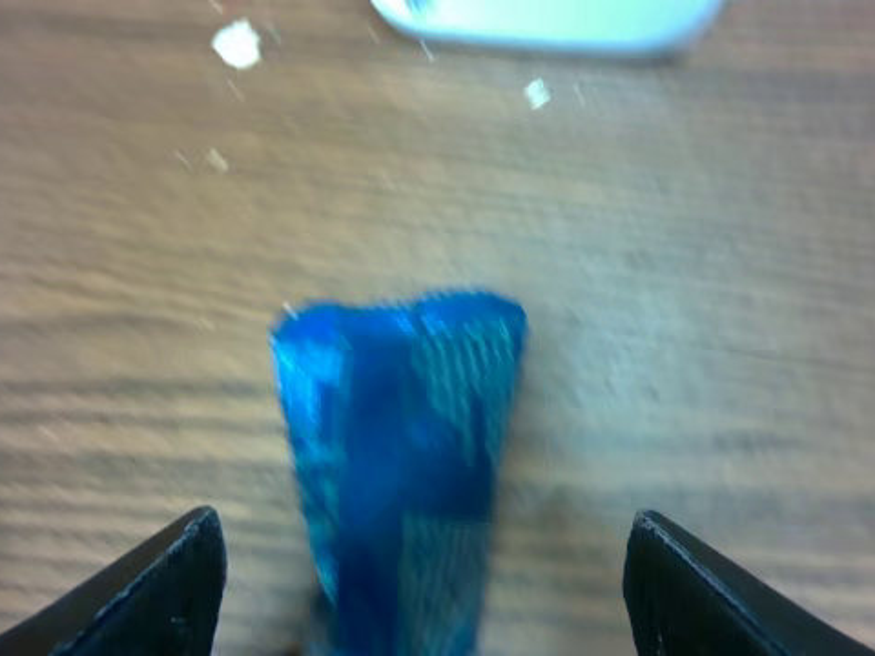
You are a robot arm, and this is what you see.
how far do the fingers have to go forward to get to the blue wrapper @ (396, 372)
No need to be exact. 5 centimetres
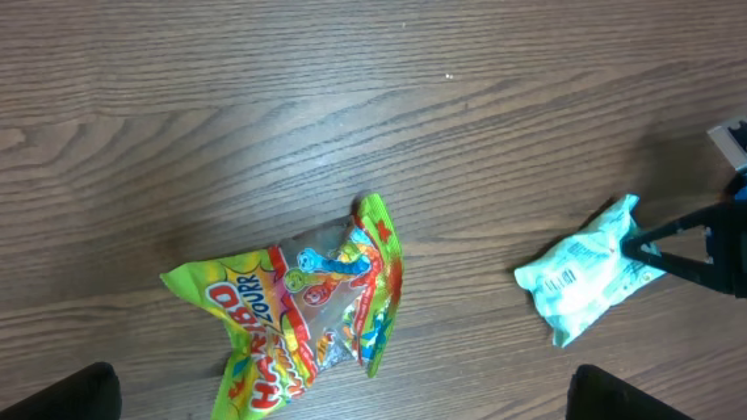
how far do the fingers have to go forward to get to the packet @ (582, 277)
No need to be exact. 23 centimetres
